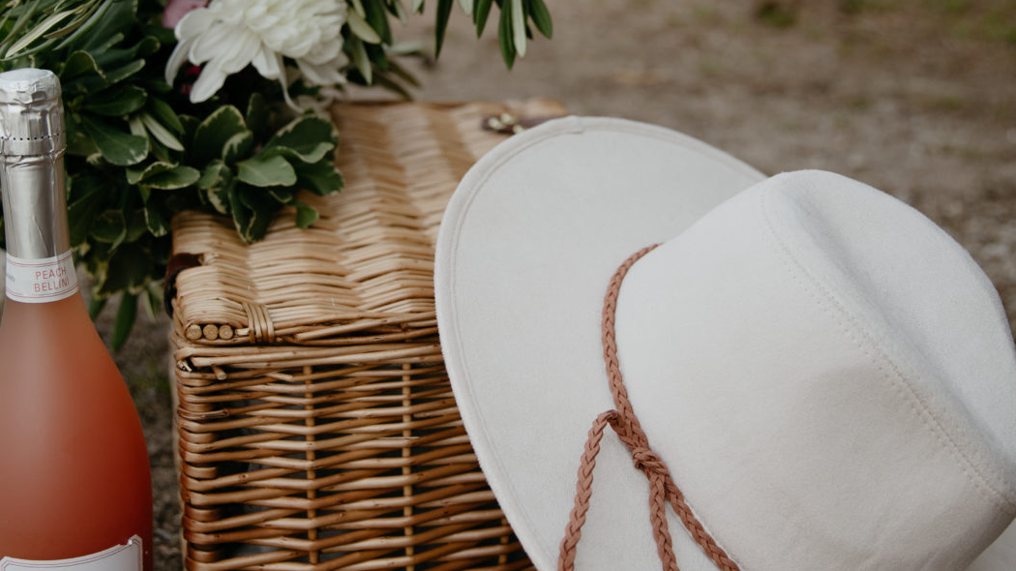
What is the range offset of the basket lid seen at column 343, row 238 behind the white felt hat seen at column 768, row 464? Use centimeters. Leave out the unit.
14.7
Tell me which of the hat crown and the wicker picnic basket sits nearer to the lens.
hat crown
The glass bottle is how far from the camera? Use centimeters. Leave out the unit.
74.1
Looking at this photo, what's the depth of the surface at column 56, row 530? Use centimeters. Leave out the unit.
74.2
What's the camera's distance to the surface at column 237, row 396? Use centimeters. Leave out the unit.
79.4
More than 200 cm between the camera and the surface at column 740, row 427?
No.
